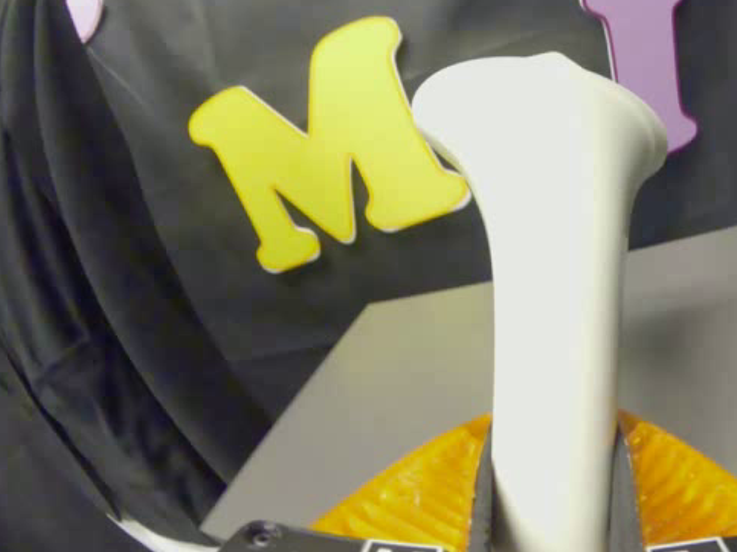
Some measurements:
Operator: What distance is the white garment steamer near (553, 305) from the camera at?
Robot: Looks like 11.9 centimeters.
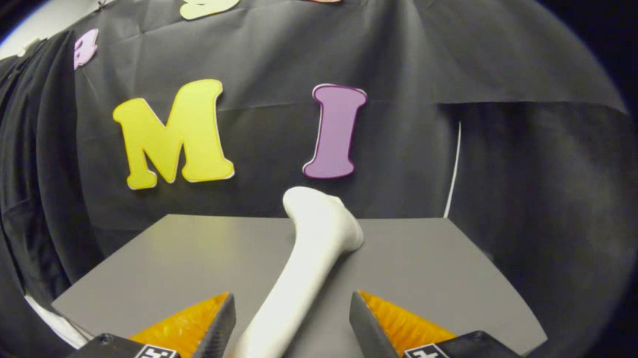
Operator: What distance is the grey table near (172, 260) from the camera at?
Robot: Looks like 21.7 centimeters.
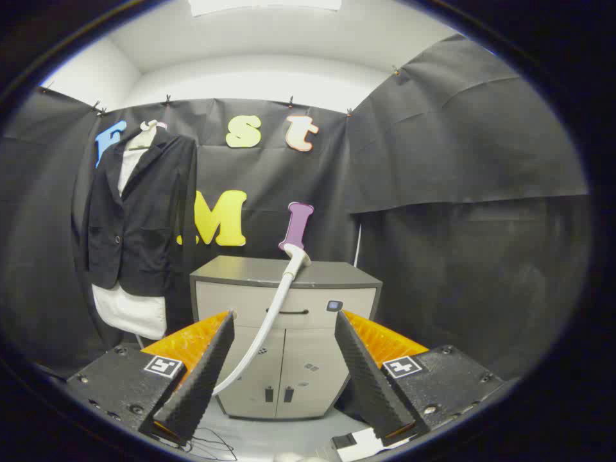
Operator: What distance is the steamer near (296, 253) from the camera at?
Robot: Looks like 65.6 centimeters.
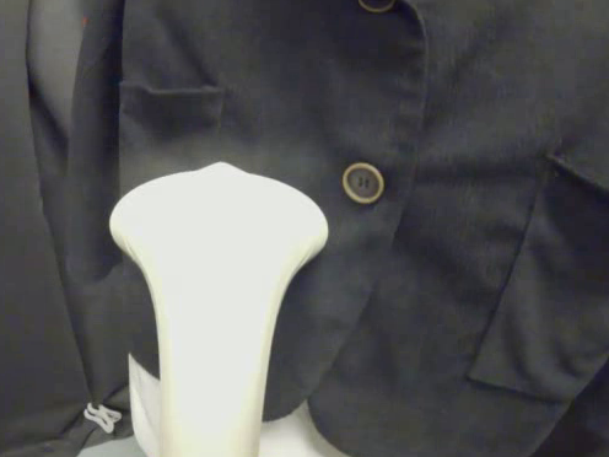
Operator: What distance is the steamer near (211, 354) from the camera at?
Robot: Looks like 12.3 centimeters.
